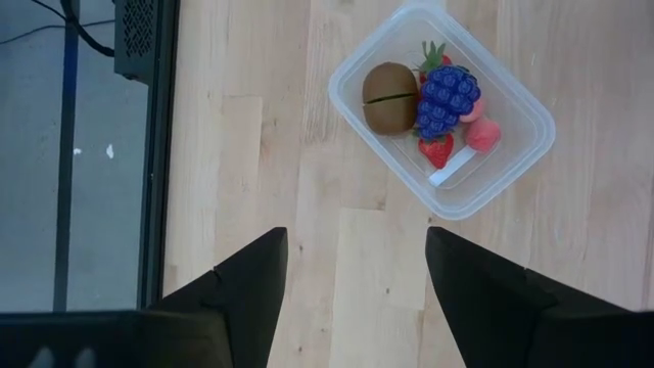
**Give your best guess for how wide the brown kiwi at (x=389, y=83) is. Report lengths in cm.**
4.8 cm

**So how far is the brown kiwi at (x=389, y=83) from the strawberry at (x=436, y=148)? Report lengths in cm.**
7.2 cm

